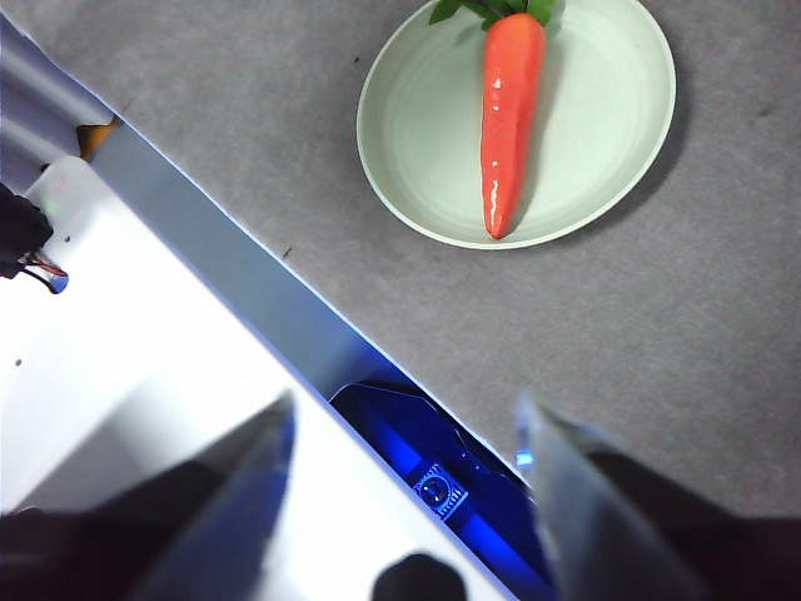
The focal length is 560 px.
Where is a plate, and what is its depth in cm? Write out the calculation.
Location: (600, 139)
Edges: (355, 130), (669, 121)
Size in pixels = sqrt((669 - 355)^2 + (130 - 121)^2) = 314 px
Real size ≈ 19.4 cm
Depth = focal length * real size / size in pixels = 560 * 19.4 / 314 = 34.6 cm
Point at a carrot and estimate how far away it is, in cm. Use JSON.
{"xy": [510, 113], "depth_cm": 34.6}
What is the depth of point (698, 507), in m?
0.084
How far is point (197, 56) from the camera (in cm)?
47.7
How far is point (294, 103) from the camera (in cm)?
43.5
